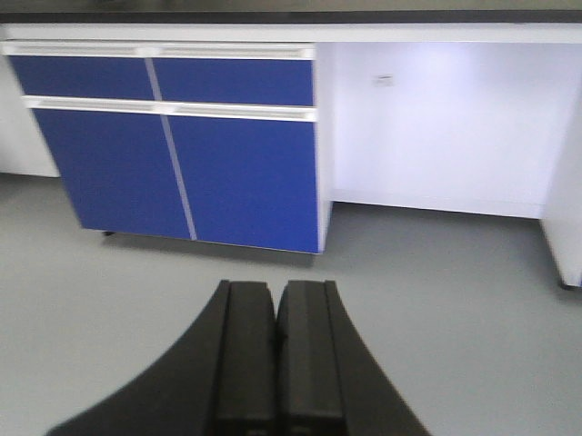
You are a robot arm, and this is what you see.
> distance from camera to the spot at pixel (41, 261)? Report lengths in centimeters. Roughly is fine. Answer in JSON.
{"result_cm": 151}
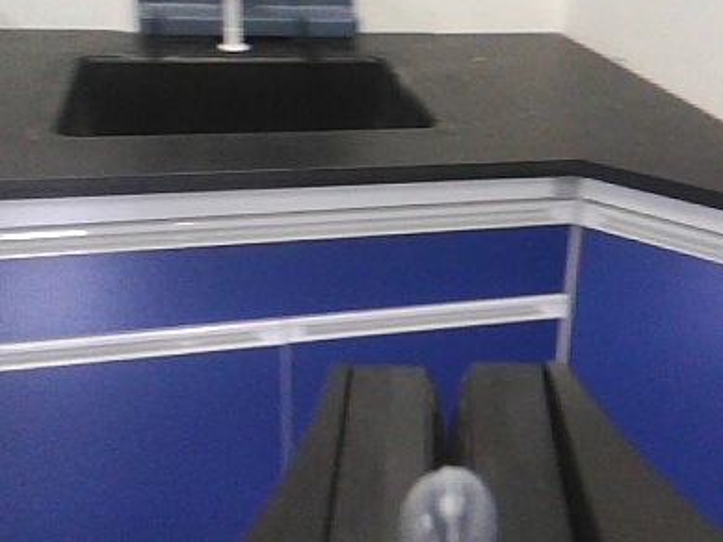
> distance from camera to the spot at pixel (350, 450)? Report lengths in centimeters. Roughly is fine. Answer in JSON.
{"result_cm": 10}
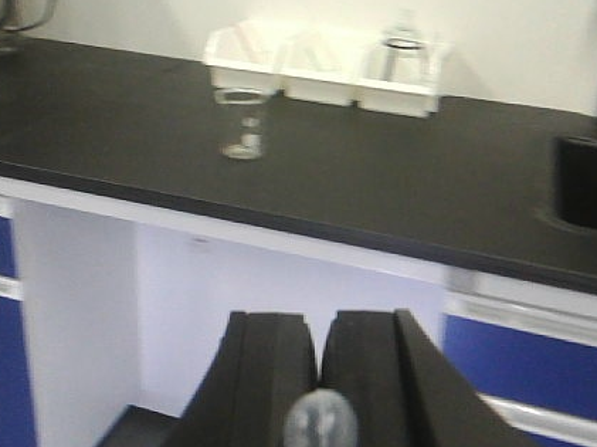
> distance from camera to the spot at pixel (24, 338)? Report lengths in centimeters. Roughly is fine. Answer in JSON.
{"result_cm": 117}
